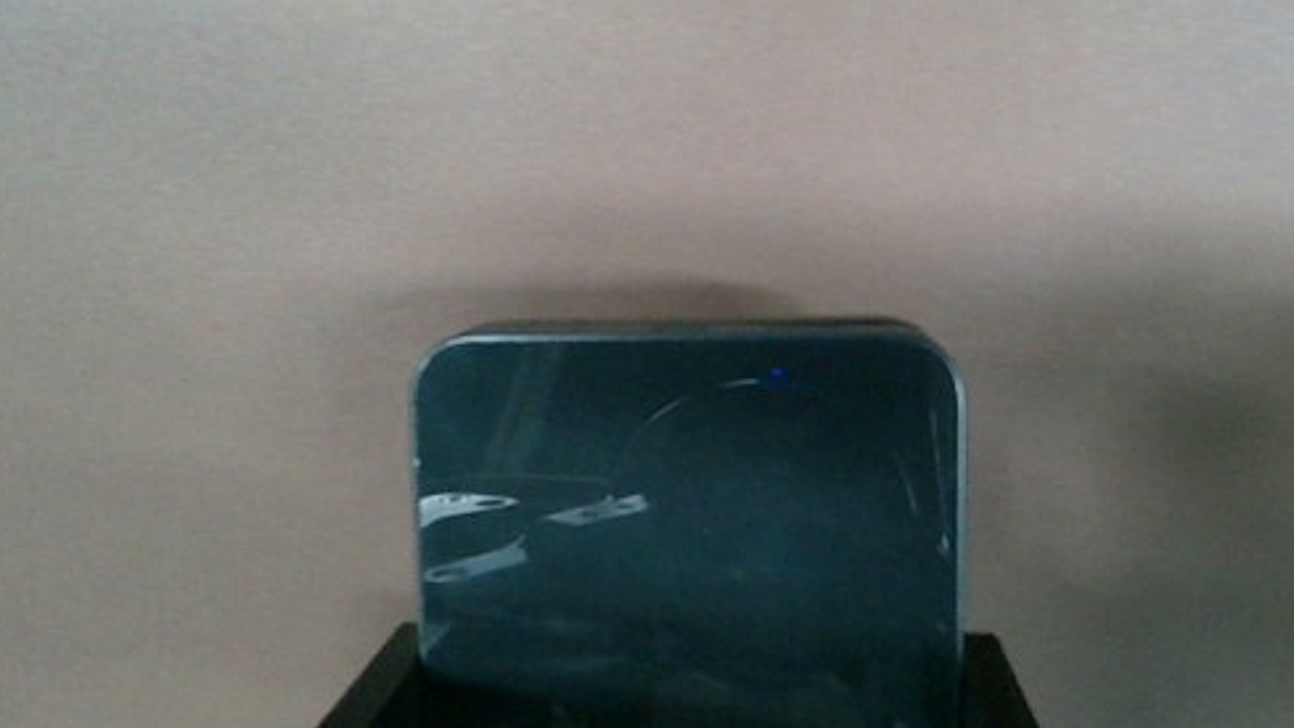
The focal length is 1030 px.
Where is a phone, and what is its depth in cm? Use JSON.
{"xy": [689, 525], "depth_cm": 13.8}
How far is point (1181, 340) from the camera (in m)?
0.18
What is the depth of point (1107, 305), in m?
0.17
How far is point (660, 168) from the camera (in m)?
0.17
